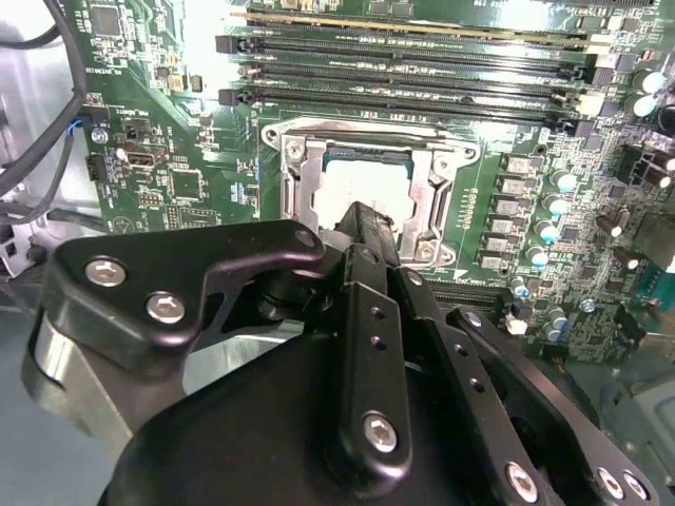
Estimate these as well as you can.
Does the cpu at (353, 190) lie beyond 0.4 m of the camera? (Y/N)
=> N
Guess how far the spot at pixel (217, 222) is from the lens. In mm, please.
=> 229 mm
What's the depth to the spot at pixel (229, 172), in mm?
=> 214 mm
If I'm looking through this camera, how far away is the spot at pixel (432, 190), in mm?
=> 204 mm
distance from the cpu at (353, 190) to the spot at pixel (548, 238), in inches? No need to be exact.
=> 4 in
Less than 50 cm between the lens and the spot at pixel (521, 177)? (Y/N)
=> Y
